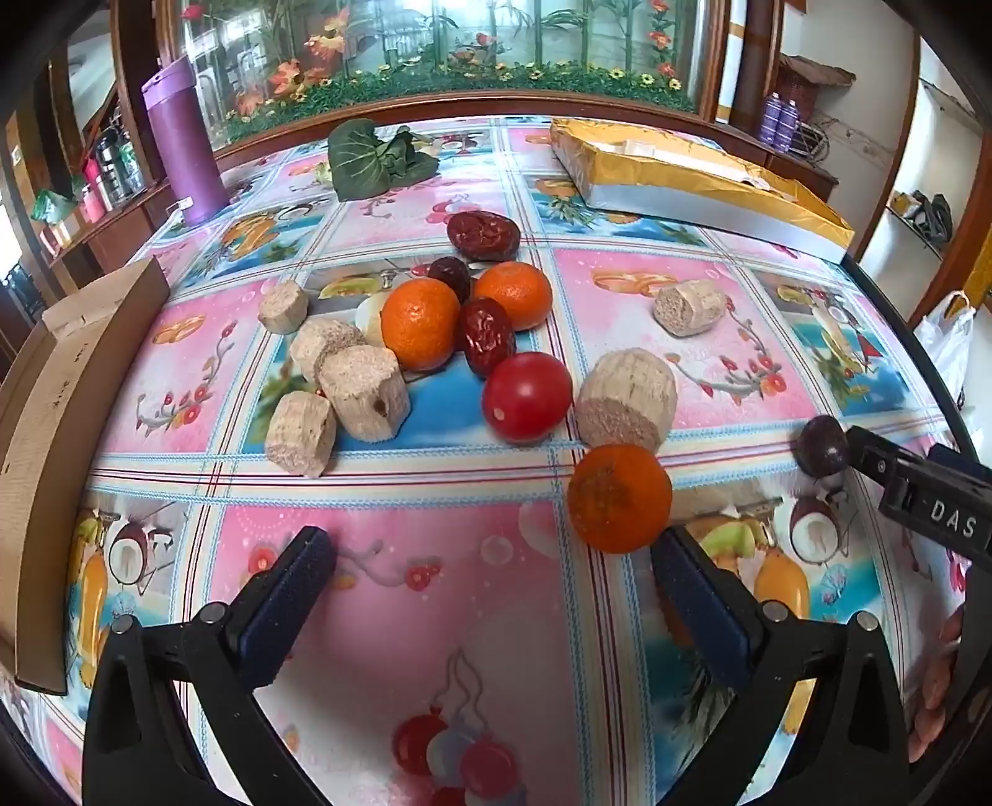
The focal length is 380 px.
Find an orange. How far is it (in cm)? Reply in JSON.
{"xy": [418, 314], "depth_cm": 13.1}
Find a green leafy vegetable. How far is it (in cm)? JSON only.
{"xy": [366, 166], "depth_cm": 26.0}
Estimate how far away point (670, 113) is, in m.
0.848
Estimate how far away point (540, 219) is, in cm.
23.2
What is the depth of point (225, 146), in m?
0.815
